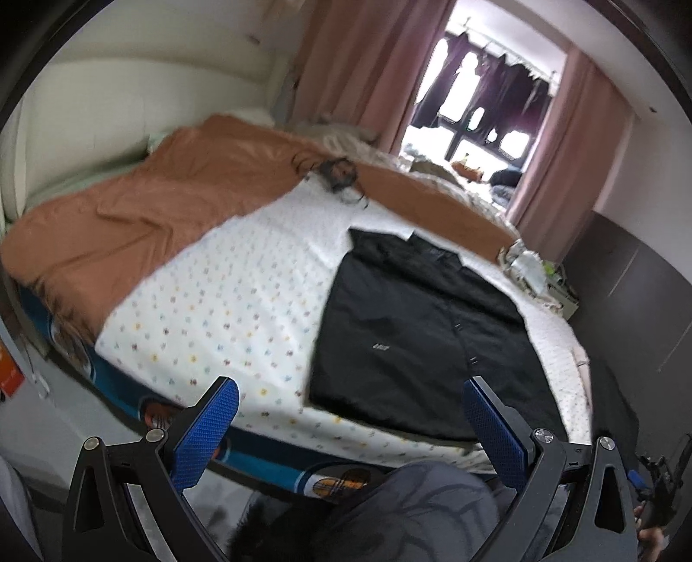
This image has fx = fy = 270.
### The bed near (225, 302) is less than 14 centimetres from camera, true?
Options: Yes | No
No

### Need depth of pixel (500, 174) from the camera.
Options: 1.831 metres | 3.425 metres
1.831 metres

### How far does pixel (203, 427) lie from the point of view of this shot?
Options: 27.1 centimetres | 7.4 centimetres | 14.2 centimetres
7.4 centimetres

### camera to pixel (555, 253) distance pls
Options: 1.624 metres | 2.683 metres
1.624 metres

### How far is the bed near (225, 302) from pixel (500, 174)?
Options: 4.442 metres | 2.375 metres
2.375 metres

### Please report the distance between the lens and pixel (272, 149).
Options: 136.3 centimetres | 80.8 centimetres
80.8 centimetres

